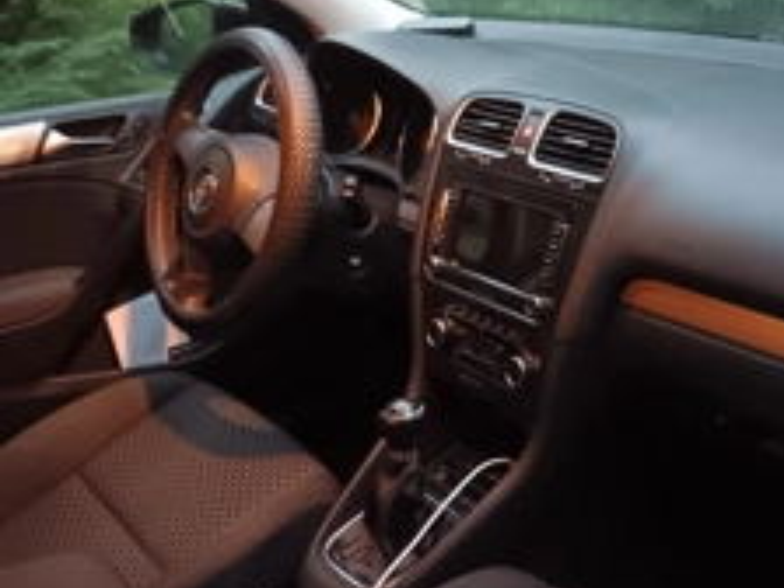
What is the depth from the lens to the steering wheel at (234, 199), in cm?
130.8
